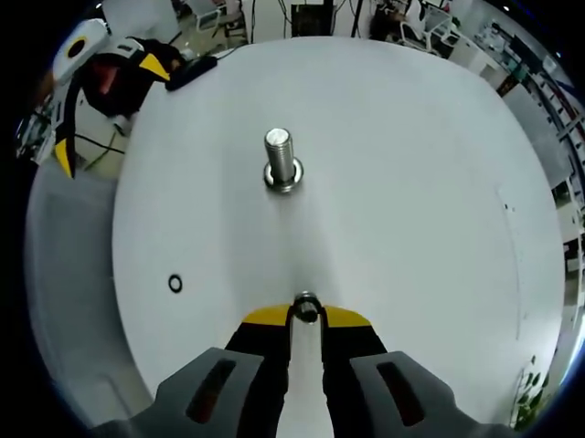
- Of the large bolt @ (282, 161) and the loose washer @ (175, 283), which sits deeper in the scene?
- The more distant is the loose washer.
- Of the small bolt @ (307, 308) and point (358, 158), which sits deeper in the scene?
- The more distant is point (358, 158).
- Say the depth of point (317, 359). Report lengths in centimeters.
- Close to 13.8 cm.
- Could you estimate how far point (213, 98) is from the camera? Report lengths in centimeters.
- The camera is 22.2 cm from point (213, 98).
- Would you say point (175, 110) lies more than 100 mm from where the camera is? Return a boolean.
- true
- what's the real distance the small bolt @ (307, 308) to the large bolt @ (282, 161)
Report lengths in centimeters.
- About 10.4 cm, straight-line.
